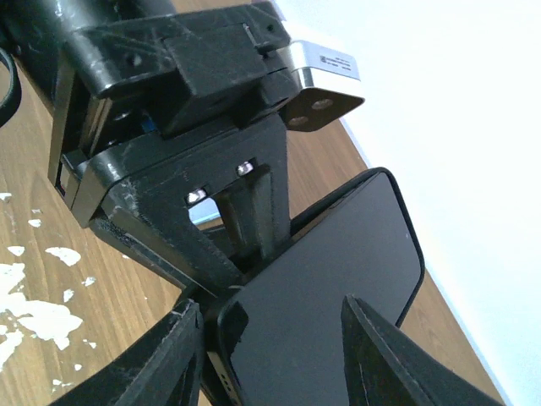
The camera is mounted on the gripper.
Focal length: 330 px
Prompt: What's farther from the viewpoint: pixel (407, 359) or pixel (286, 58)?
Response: pixel (286, 58)

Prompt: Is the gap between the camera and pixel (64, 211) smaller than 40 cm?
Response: yep

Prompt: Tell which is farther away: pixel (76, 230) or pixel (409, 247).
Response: pixel (76, 230)

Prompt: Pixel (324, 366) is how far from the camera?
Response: approximately 12.1 cm

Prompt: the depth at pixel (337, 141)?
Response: approximately 52.8 cm

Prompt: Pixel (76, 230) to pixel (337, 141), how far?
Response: approximately 38.4 cm

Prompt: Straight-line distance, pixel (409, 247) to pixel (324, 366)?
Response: approximately 9.7 cm

